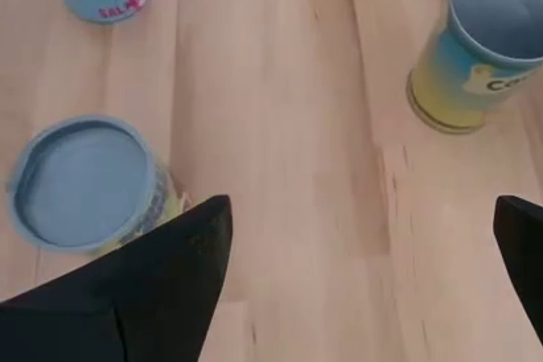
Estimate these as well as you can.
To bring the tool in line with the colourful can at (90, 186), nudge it left.
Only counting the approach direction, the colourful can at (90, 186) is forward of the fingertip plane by 0.080m.
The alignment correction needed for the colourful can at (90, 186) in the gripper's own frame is 0.122m to the left and 0.035m down.
